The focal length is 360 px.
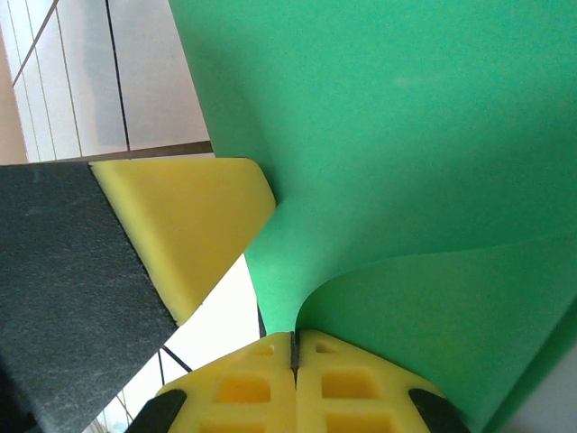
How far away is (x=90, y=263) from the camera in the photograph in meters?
0.07

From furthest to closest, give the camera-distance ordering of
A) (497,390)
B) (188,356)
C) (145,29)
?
1. (188,356)
2. (145,29)
3. (497,390)

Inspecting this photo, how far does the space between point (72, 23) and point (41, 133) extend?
0.20 meters

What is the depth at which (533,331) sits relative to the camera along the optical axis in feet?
0.17

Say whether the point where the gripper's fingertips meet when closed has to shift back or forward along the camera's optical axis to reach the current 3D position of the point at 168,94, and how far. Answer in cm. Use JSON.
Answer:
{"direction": "forward", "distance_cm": 3.8}

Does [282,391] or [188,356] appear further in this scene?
[188,356]

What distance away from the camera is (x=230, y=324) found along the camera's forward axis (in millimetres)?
127

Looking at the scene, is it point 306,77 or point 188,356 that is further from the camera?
point 188,356

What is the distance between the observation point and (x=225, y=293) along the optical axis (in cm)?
12.5

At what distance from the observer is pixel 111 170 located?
0.07 meters

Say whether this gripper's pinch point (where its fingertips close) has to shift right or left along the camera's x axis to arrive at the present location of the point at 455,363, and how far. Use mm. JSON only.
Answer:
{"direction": "right", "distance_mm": 28}

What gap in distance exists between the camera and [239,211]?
0.273 feet

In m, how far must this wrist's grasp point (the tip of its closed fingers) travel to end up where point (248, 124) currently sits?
0.06

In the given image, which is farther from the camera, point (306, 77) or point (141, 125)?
point (141, 125)

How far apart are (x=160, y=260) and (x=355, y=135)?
45 mm

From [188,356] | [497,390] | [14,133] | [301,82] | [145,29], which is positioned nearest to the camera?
[497,390]

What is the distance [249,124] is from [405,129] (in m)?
0.05

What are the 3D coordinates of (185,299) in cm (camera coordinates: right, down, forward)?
(-2.0, 1.6, 7.0)

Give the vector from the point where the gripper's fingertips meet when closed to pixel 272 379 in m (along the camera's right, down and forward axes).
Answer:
(-0.005, -0.004, -0.026)

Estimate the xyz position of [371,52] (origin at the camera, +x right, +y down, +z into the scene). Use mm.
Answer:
(15, -31, 65)

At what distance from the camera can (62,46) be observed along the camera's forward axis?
0.23m

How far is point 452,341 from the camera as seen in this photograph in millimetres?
63

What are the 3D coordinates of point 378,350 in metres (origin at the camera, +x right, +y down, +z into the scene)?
(0.019, 0.027, 0.075)

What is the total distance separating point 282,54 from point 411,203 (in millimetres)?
46

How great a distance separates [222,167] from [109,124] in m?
0.14

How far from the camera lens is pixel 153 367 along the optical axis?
0.21m

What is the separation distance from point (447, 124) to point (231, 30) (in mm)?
66
